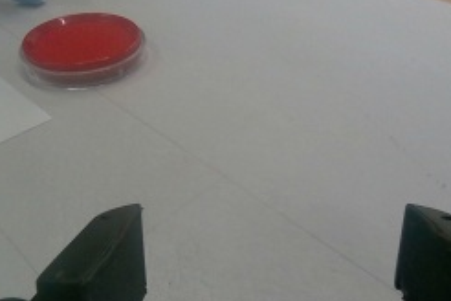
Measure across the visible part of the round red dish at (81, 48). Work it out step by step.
Physical size ≈ 7.4 cm
Edge pixels: (22, 49), (142, 49)
Size in the image = 142 - 22 = 120 px
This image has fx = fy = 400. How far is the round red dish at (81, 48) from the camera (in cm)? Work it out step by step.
Depth = focal length * physical size / size in the image = 400 * 7.4 / 120 = 24.7 cm
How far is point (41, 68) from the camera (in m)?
0.238
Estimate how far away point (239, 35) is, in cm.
29.6
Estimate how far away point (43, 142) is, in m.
0.211
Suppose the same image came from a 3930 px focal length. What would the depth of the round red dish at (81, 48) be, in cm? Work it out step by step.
Depth = focal length * physical size / size in the image = 3930 * 7.4 / 120 = 242.3 cm
